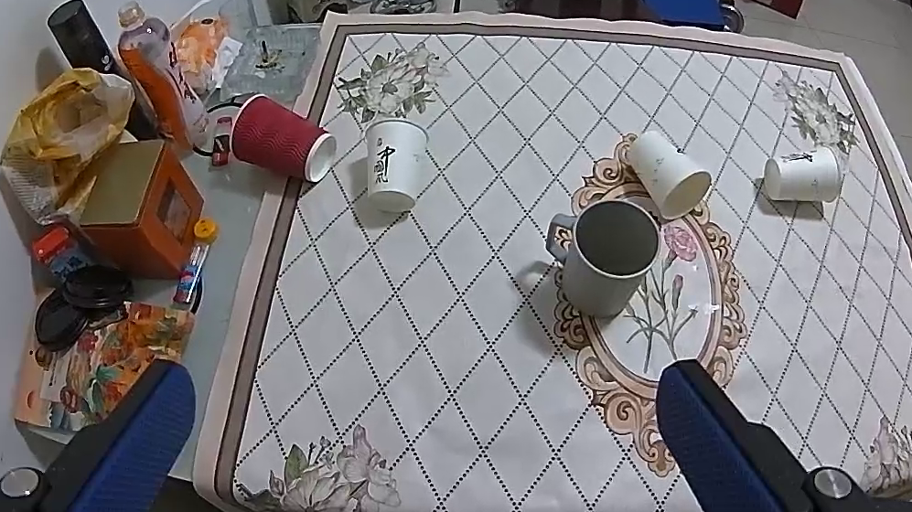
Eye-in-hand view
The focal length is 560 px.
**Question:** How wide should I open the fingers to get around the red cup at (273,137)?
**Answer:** about 72 millimeters

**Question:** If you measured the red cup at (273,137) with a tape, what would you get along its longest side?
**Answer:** about 127 millimeters

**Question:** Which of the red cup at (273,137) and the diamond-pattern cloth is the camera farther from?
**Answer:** the red cup

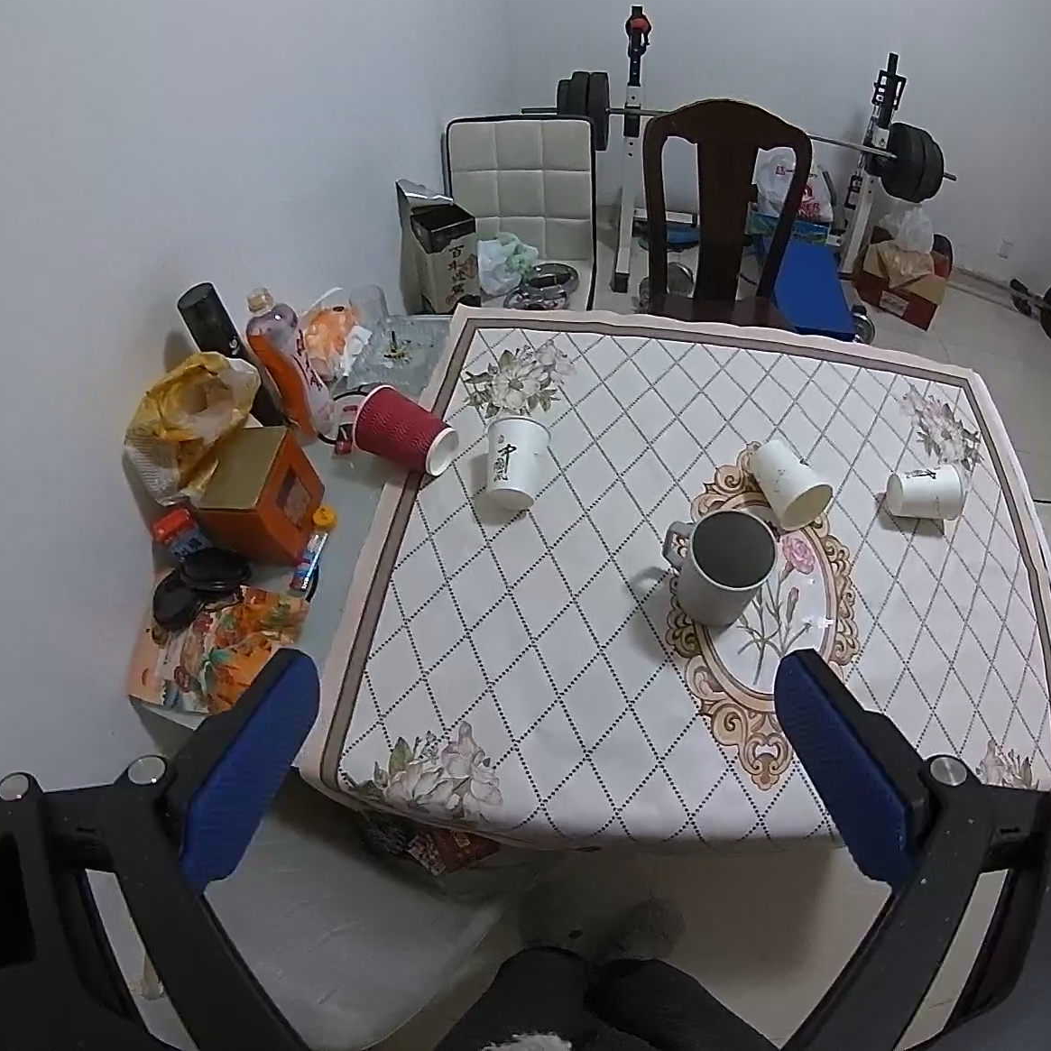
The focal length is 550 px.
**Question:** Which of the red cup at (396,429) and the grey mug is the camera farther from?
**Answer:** the red cup

